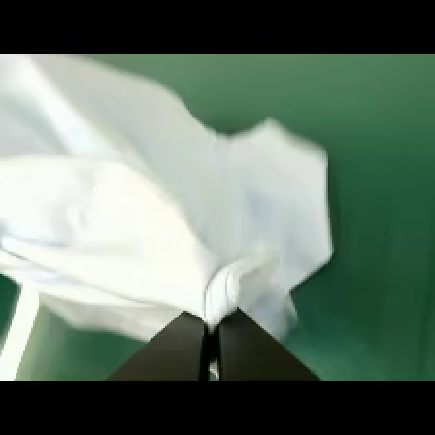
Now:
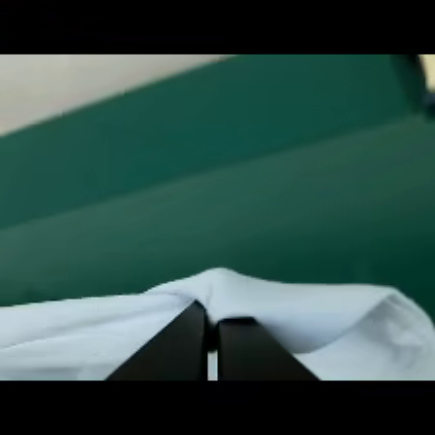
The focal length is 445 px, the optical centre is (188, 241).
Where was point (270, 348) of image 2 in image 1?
on the gripper
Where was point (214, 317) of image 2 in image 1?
moved
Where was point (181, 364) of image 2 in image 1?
on the gripper
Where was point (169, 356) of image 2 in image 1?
on the gripper
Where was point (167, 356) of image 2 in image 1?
on the gripper
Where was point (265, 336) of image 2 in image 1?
on the gripper
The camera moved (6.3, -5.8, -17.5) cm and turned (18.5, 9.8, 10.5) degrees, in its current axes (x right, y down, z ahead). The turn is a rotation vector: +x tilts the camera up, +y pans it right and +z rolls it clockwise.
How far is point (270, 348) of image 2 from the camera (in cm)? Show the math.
Same point in image 1: it moves with the camera, so can't triangulate
Depth by eye ≈ 11.9 cm
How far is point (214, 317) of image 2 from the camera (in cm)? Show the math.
Same point in image 1: it moved, so can't triangulate
Depth by eye ≈ 14.8 cm
